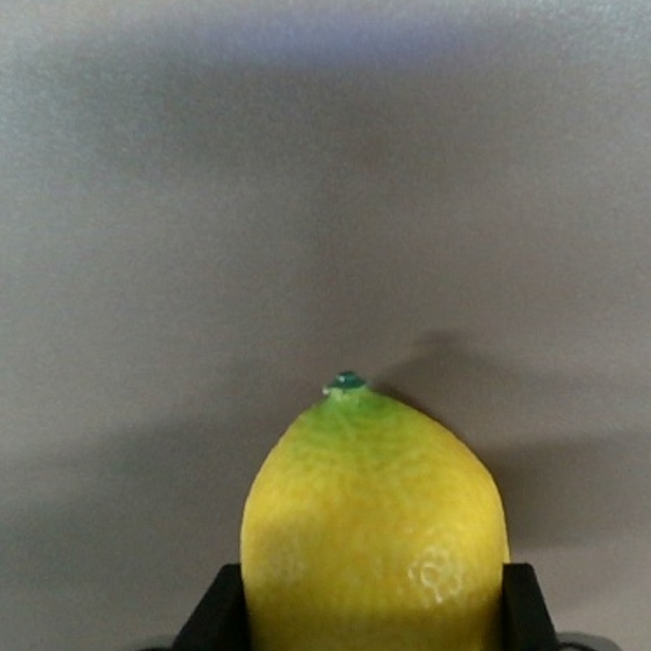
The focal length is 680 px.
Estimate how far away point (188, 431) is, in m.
0.179
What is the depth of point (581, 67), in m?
0.136
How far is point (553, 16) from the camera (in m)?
0.132
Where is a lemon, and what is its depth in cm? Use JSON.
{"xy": [373, 541], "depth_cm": 13.1}
